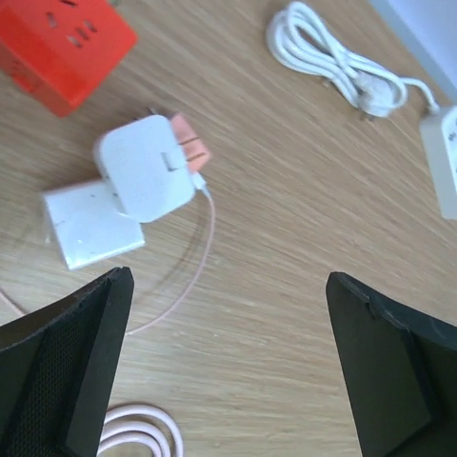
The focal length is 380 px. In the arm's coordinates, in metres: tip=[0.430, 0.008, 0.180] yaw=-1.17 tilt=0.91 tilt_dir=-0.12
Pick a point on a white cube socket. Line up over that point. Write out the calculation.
White cube socket: pixel (89, 226)
Spot straight below the gripper: (124, 235)
Offset right in the picture ≈ -0.023 m
Offset up in the picture ≈ 0.009 m
Picture right, in the arm's axes = (cos(yaw), sin(yaw)) = (cos(-1.17), sin(-1.17)) = (0.390, -0.921)
Picture up, in the arm's axes = (-sin(yaw), cos(yaw)) = (0.921, 0.390)
Move = offset right × picture right + offset up × picture up = -0.023 × (0.390, -0.921) + 0.009 × (0.921, 0.390) = (-0.001, 0.025) m
Target = tip + move = (0.430, 0.008) + (-0.001, 0.025) = (0.429, 0.033) m
Distance to move = √((-0.001)² + 0.025²) = 0.025 m
Already lined up (within 0.02 m)? 0.025 ≥ 0.02, so no
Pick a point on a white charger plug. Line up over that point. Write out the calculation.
White charger plug: pixel (146, 170)
Spot straight below the gripper: (124, 235)
Offset right in the picture ≈ 0.012 m
Offset up in the picture ≈ 0.045 m
Picture right, in the arm's axes = (cos(yaw), sin(yaw)) = (cos(-1.17), sin(-1.17)) = (0.390, -0.921)
Picture up, in the arm's axes = (-sin(yaw), cos(yaw)) = (0.921, 0.390)
Move = offset right × picture right + offset up × picture up = 0.012 × (0.390, -0.921) + 0.045 × (0.921, 0.390) = (0.046, 0.006) m
Target = tip + move = (0.430, 0.008) + (0.046, 0.006) = (0.476, 0.014) m
Distance to move = √(0.046² + 0.006²) = 0.046 m
Already lined up (within 0.02 m)? 0.046 ≥ 0.02, so no
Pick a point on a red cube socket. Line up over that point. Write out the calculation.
Red cube socket: pixel (56, 43)
Spot straight below the gripper: (124, 235)
Offset right in the picture ≈ -0.043 m
Offset up in the picture ≈ 0.111 m
Picture right, in the arm's axes = (cos(yaw), sin(yaw)) = (cos(-1.17), sin(-1.17)) = (0.390, -0.921)
Picture up, in the arm's axes = (-sin(yaw), cos(yaw)) = (0.921, 0.390)
Move = offset right × picture right + offset up × picture up = -0.043 × (0.390, -0.921) + 0.111 × (0.921, 0.390) = (0.085, 0.083) m
Target = tip + move = (0.430, 0.008) + (0.085, 0.083) = (0.515, 0.091) m
Distance to move = √(0.085² + 0.083²) = 0.119 m
Already lined up (within 0.02 m)? 0.119 ≥ 0.02, so no
